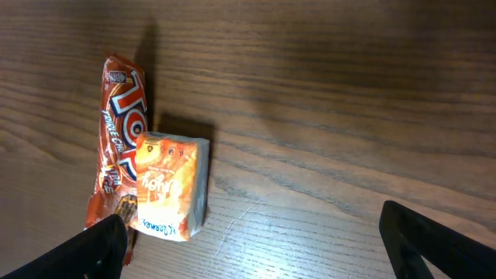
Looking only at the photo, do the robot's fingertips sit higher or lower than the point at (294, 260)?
Higher.
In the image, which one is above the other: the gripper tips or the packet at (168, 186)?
The packet at (168, 186).
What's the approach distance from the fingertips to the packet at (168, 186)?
Roughly 72 mm.
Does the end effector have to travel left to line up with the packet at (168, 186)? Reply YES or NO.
YES.
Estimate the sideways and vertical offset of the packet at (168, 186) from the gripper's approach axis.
54 mm left, then 31 mm down.
